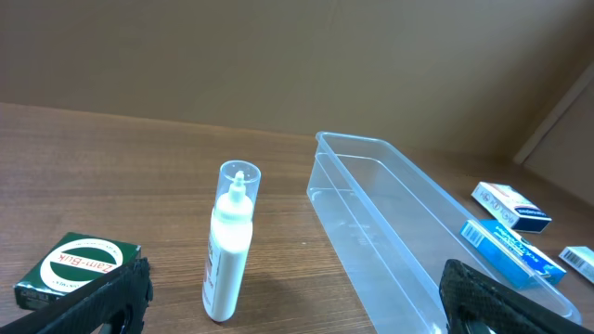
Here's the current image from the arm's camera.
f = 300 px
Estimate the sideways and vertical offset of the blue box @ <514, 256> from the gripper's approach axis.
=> Right: 0.213 metres and down: 0.135 metres
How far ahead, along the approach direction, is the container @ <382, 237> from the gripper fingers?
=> 0.158 metres
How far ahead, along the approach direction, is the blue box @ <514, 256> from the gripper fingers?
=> 0.154 metres
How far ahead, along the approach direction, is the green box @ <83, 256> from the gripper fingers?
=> 0.123 metres
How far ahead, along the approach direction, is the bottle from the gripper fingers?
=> 0.100 metres
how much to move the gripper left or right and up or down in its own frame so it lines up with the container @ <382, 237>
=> Right: 0.081 metres and down: 0.113 metres
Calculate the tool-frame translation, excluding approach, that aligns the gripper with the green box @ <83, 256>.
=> Left: 0.181 metres and down: 0.106 metres
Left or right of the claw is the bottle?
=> Left
